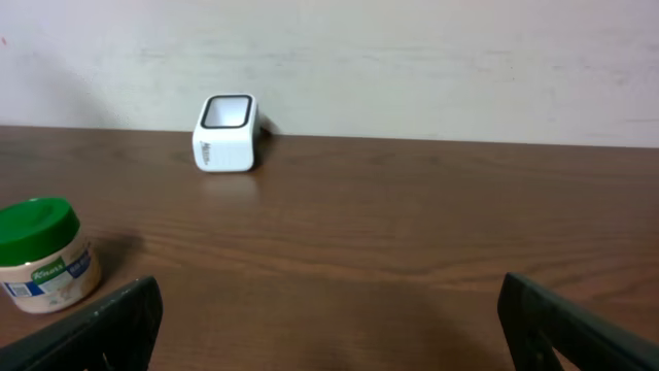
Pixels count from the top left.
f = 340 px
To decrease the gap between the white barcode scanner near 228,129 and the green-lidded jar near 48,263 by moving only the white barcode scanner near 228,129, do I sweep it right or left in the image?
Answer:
Left
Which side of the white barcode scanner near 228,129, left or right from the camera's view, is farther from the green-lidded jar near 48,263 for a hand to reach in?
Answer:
Right
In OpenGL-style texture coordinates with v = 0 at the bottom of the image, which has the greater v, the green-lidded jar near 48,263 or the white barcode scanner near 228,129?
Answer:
The white barcode scanner
